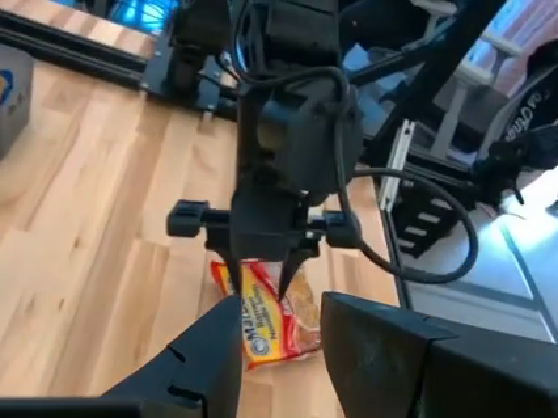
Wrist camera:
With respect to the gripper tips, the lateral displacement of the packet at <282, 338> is 32mm right.
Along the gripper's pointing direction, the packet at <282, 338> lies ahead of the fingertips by 292mm.
